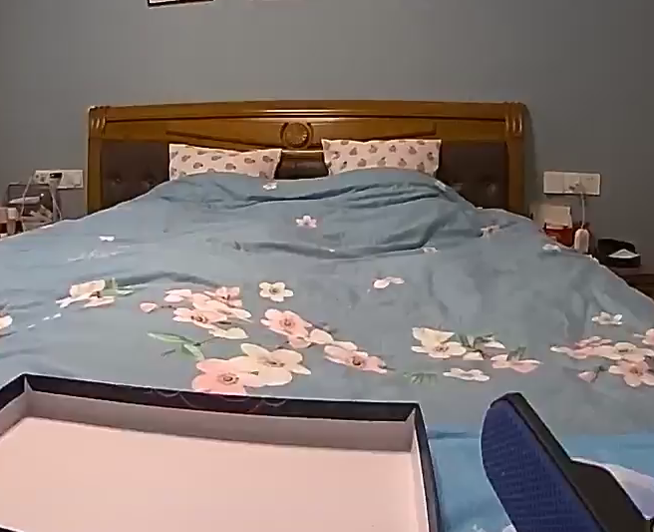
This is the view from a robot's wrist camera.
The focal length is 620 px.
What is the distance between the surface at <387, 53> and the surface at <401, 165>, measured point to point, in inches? 20.4 inches.
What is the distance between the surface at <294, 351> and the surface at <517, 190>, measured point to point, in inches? 69.7 inches.
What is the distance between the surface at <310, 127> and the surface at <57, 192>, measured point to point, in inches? 47.1 inches.
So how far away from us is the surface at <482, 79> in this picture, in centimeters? 233.2 centimeters.
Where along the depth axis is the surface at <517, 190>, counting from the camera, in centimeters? 229.9 centimeters.
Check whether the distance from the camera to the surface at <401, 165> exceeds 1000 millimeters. Yes.
